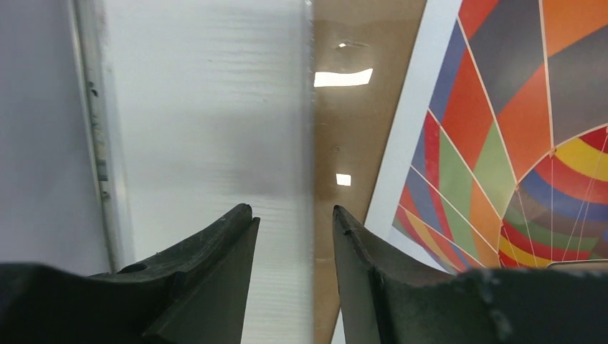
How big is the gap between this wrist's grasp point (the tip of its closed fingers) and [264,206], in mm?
41

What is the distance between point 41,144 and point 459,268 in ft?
0.838

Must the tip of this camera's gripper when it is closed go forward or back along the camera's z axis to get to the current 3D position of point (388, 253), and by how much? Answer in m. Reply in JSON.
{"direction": "back", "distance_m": 0.062}

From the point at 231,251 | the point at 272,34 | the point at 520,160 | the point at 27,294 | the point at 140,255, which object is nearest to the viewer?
the point at 27,294

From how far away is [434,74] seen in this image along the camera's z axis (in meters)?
0.161

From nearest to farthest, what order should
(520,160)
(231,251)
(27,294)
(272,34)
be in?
(27,294) < (231,251) < (272,34) < (520,160)

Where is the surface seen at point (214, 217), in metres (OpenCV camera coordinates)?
(-0.053, 0.025, 0.189)

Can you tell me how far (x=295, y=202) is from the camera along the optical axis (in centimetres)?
18.6

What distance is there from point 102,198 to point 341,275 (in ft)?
0.523

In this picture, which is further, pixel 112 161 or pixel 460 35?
pixel 112 161

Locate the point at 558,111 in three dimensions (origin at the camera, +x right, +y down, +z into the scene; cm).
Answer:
(14.1, -3.5, 16.8)

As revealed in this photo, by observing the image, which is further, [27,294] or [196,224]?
[196,224]

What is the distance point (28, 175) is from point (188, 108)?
87 millimetres

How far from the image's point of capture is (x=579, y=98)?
0.543ft

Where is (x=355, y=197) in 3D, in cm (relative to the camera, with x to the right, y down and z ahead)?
(3.2, 1.3, 18.5)

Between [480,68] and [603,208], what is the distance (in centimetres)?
12.3

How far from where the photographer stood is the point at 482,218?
0.190 meters

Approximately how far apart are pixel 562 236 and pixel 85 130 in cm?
29.8

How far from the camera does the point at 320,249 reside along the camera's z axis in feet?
0.646

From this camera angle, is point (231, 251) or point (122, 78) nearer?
point (231, 251)

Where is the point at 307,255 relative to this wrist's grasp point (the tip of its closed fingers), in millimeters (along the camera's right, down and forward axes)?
(9, 34, 49)

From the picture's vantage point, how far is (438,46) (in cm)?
15.7

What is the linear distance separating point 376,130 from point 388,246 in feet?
0.304

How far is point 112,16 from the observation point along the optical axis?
0.494 ft

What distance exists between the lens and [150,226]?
19.1 centimetres

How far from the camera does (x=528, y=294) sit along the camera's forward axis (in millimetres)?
31

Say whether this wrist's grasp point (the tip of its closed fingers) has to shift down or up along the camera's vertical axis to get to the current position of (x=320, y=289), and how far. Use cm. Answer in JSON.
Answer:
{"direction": "down", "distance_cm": 5.9}
